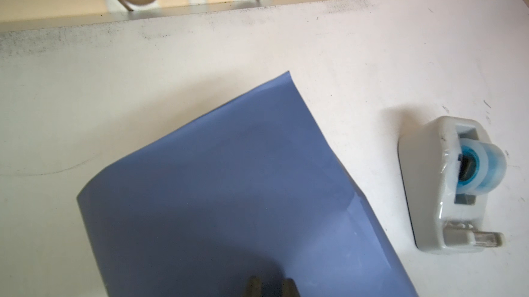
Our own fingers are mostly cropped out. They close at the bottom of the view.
Compared with the jaws, is the paper near (236, 200) on the left or the right? -> left
The paper near (236, 200): how far above or below the gripper axis, as the wrist camera sees it? -> 3.0cm up
how far forward along the gripper's axis is the paper near (236, 200) relative to the finger tips -> 2.5cm
